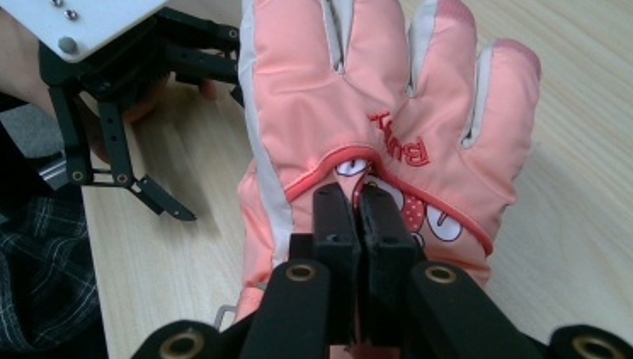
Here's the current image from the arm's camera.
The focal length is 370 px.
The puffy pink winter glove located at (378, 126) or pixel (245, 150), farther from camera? pixel (245, 150)
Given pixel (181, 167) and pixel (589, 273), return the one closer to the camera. pixel (589, 273)
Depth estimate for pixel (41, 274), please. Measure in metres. 0.311 metres
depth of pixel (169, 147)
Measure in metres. 0.282 metres
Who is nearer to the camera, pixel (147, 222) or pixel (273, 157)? pixel (273, 157)
